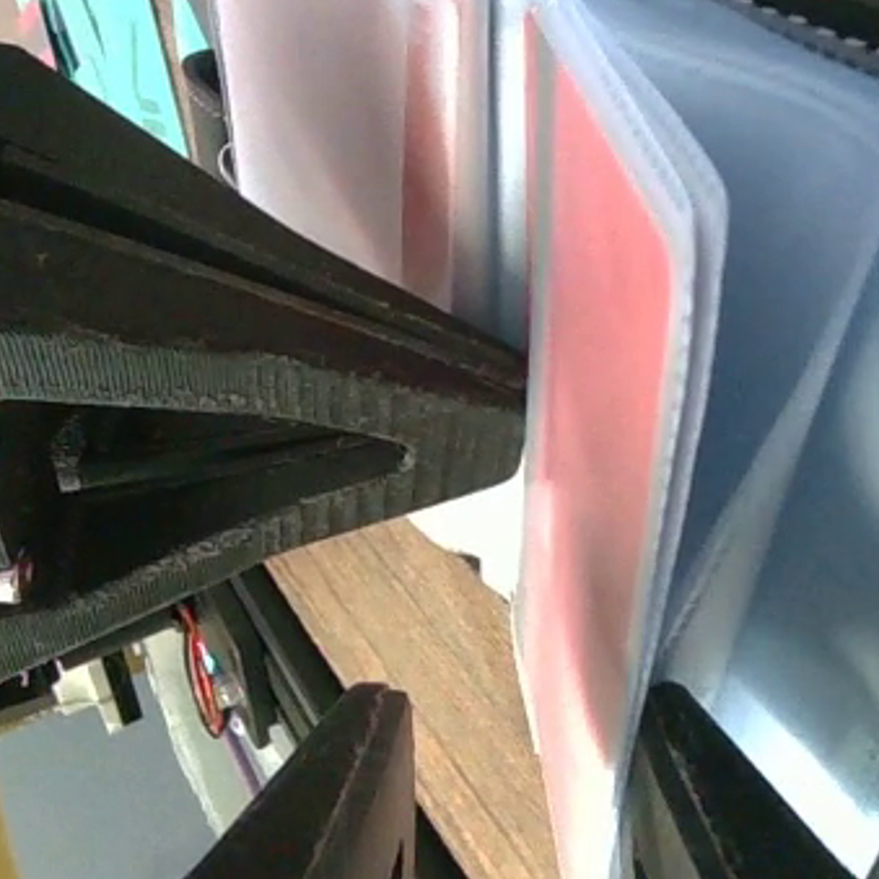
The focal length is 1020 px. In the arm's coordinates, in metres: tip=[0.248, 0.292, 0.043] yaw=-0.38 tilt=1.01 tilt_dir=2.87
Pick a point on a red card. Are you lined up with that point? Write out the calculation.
Red card: pixel (608, 478)
Spot straight below the gripper: (618, 689)
Gap right in the picture ≈ -0.005 m
Gap up in the picture ≈ 0.023 m
Picture right, in the arm's axes = (cos(yaw), sin(yaw)) = (cos(-0.38), sin(-0.38)) = (0.929, -0.371)
Picture up, in the arm's axes = (-sin(yaw), cos(yaw)) = (0.371, 0.929)
Move = gap right * picture right + gap up * picture up = -0.005 * (0.929, -0.371) + 0.023 * (0.371, 0.929) = (0.004, 0.023) m
New position = tip + move = (0.248, 0.292) + (0.004, 0.023) = (0.252, 0.315) m
Length of the move = sqrt(0.004^2 + 0.023^2) = 0.023 m
Lined up (within 0.02 m)? 0.023 >= 0.02, so no
